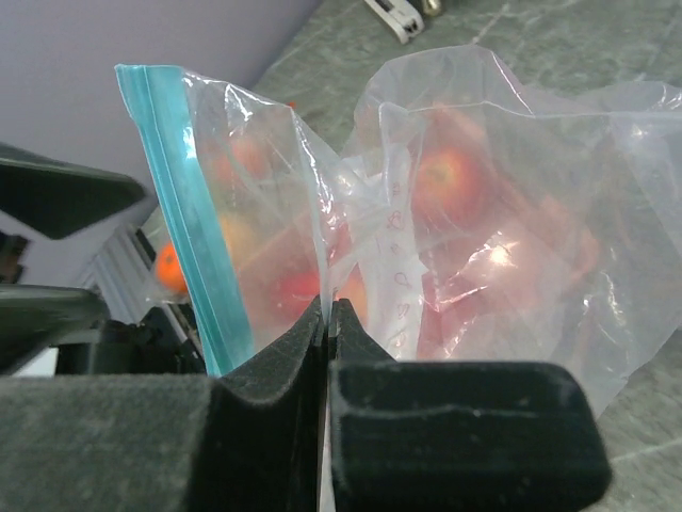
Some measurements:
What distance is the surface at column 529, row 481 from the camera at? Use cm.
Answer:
3.1
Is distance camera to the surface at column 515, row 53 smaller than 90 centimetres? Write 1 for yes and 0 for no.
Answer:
1
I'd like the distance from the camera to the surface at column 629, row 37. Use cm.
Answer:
42.2
